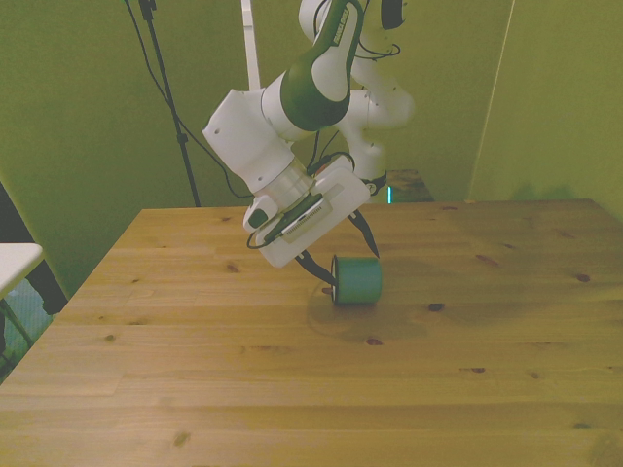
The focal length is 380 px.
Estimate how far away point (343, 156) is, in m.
0.580
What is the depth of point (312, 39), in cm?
68.0
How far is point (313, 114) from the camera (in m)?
0.505
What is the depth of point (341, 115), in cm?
52.8
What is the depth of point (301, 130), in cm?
54.9
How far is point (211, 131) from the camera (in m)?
0.524
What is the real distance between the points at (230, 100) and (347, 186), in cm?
20.8
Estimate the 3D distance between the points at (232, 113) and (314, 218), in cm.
19.8
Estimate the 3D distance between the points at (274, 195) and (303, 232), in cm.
8.5
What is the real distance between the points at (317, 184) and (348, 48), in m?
0.201
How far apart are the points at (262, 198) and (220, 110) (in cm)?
13.5
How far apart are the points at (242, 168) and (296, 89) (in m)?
0.132
